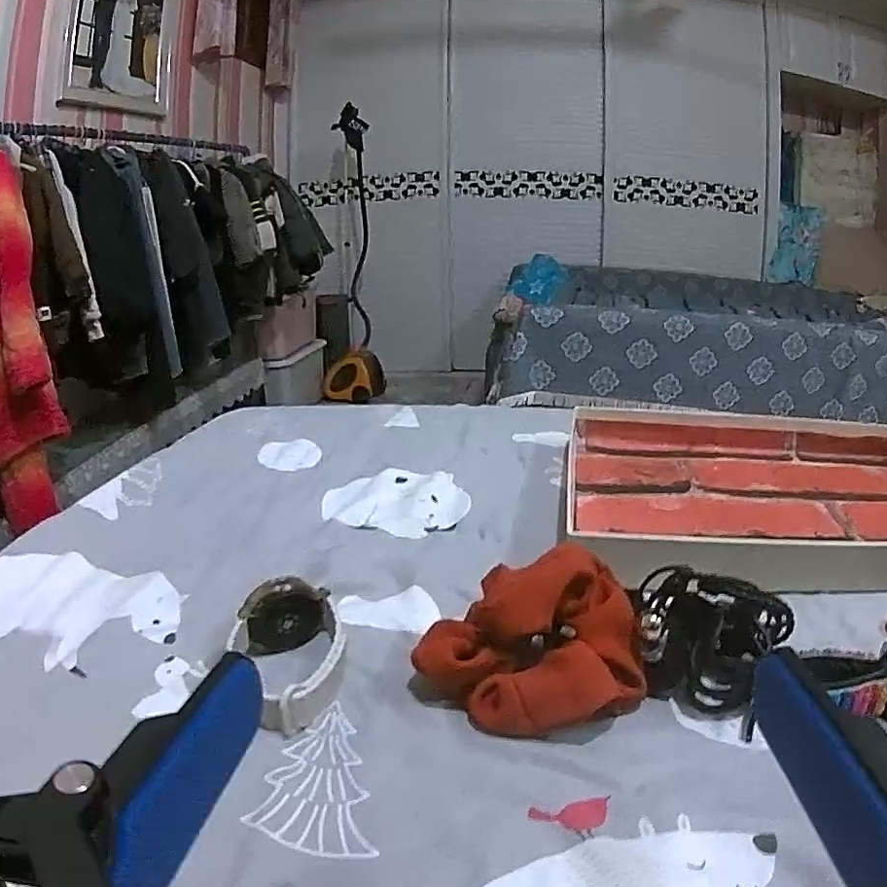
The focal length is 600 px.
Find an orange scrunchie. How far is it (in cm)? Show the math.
Pixel: (483, 665)
Edges: (422, 673), (634, 616)
Apparent size = √((634 - 422)² + (673 - 616)²) = 220 px
True size ≈ 9.1 cm
Depth = focal length × true size / apparent size = 600 × 9.1 / 220 = 24.8 cm
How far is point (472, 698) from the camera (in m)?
0.232
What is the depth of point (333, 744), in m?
0.221
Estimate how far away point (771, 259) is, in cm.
325.2
